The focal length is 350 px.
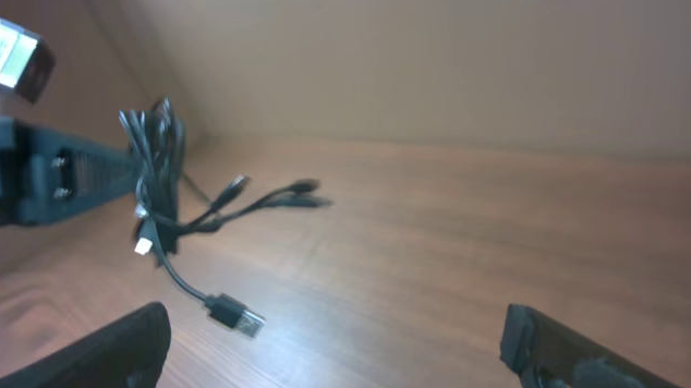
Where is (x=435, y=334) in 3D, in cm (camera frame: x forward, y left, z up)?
(40.4, -10.3, -16.0)

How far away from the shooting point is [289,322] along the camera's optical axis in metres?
0.468

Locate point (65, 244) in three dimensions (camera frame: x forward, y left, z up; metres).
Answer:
(0.790, 0.636, -0.115)

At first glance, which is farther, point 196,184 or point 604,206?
point 196,184

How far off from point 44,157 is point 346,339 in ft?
1.132

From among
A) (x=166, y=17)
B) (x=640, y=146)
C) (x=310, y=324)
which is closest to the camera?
(x=310, y=324)

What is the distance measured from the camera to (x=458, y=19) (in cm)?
55.9

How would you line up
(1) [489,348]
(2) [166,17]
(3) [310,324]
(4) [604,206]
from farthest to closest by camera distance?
(2) [166,17] > (4) [604,206] > (3) [310,324] > (1) [489,348]

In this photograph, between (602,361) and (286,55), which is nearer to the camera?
(602,361)

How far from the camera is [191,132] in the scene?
1064mm

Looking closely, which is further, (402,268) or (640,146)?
(640,146)

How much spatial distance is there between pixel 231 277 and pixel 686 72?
70.0cm

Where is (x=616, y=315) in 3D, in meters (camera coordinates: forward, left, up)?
(0.370, -0.284, -0.127)

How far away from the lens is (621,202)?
0.488 m

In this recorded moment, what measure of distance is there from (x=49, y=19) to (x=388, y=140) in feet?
2.622

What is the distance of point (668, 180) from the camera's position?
1.631ft

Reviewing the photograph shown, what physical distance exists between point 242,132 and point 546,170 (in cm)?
77.4

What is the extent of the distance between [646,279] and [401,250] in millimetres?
283

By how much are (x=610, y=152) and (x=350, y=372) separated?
0.525 meters

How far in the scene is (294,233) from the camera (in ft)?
2.014

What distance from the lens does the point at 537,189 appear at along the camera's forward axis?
550 millimetres

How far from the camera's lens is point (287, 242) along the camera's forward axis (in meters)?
0.600

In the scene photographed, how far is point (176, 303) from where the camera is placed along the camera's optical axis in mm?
548
